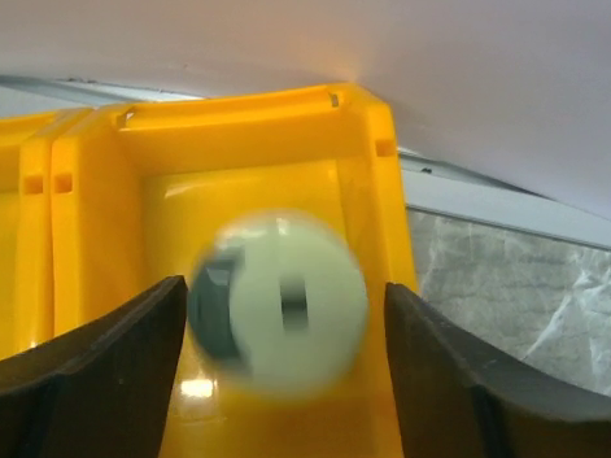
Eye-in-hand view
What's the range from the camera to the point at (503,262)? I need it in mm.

250 millimetres

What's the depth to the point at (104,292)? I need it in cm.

18.1 centimetres

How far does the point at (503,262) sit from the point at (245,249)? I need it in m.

0.155 metres

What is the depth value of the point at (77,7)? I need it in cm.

21.3 centimetres

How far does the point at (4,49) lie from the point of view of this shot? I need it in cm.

25.3 centimetres

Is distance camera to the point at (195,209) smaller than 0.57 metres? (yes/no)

yes

